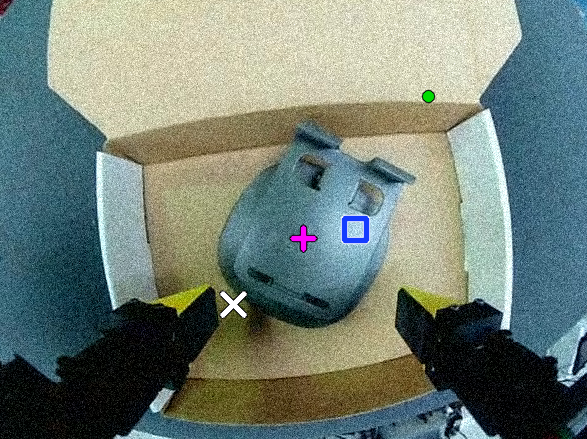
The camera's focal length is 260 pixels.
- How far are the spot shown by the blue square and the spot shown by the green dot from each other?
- That's roughly 2.7 inches.
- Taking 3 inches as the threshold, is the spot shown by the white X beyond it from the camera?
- yes
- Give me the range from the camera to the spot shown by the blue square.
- I'd say 4.6 inches.
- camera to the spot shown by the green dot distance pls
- Maybe 3.7 inches.
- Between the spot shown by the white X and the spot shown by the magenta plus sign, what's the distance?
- ~2.2 inches
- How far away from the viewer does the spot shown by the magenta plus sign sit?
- I'd estimate 4.6 inches.
